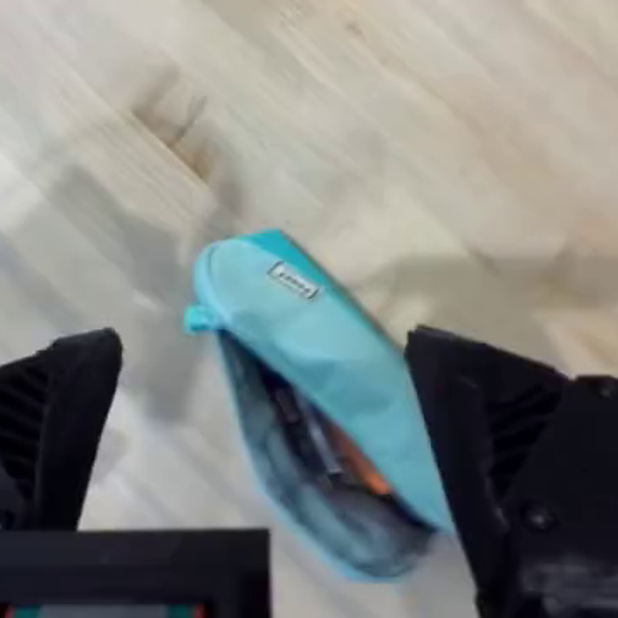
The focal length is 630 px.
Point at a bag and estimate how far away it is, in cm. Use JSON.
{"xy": [364, 452], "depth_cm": 34.8}
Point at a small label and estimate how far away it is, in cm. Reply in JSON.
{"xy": [280, 273], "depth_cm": 39.6}
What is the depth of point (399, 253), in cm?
42.5
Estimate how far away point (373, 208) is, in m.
0.427
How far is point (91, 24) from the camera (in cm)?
46.7
